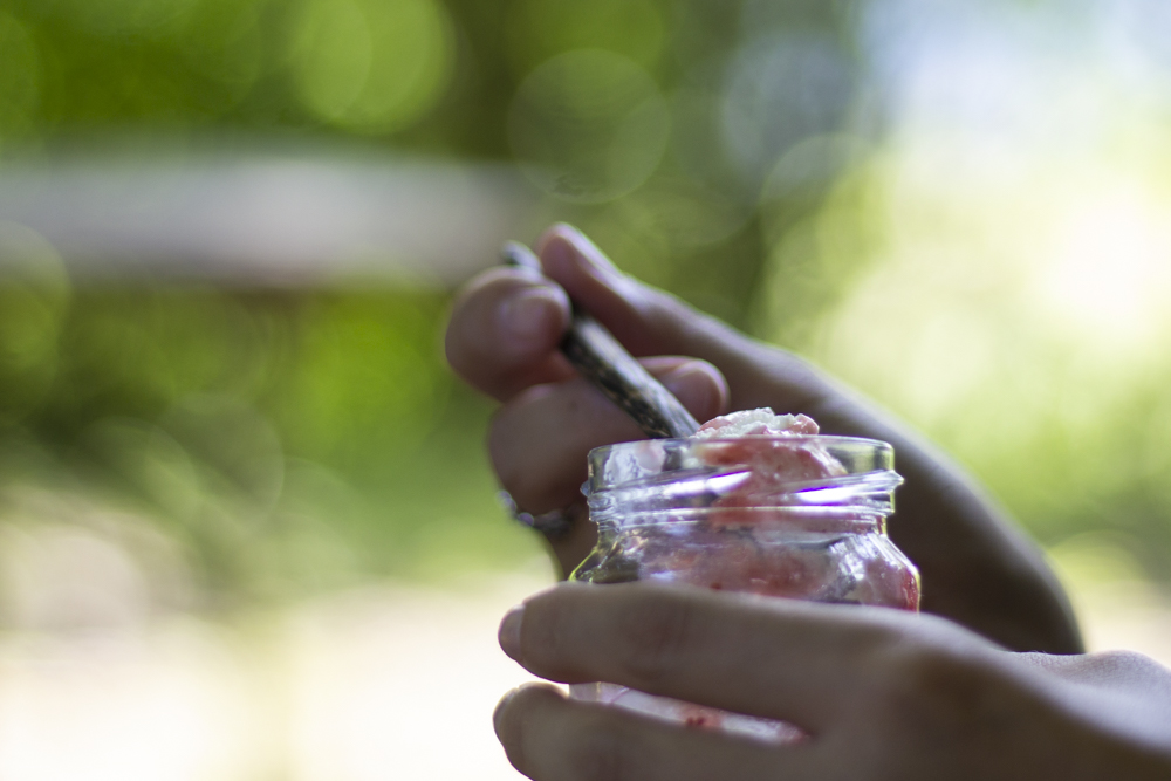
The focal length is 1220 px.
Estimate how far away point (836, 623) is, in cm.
16.9
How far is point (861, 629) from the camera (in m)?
0.168
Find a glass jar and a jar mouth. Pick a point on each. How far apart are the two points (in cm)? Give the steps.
Glass jar: pixel (746, 534), depth ≈ 19.9 cm
Jar mouth: pixel (742, 480), depth ≈ 19.9 cm
Offset in the image plane ≈ 0.9 cm
Depth offset = 19.9 - 19.9 = 0.0 cm
Straight-line distance = sqrt(offset in the image plane^2 + depth offset^2) = sqrt(0.9^2 + 0.0^2) = 0.9 cm
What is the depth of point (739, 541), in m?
0.198
